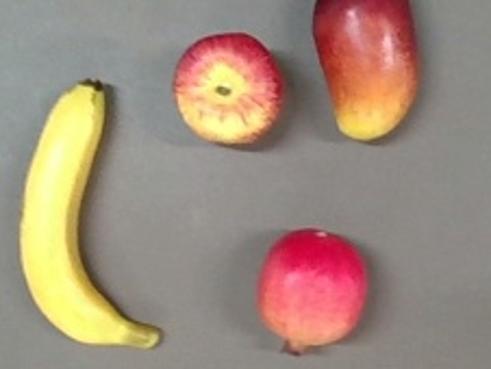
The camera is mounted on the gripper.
Input: Compute the depth of the apple at pixel column 227, row 85 in camera coordinates.
Output: around 54.2 cm
Input: Does the apple at pixel column 227, row 85 measure less than 5 cm from side to side?
Output: no
Input: Calculate the distance from the banana at pixel column 66, row 296 to the apple at pixel column 227, row 85.
Output: around 18.7 cm
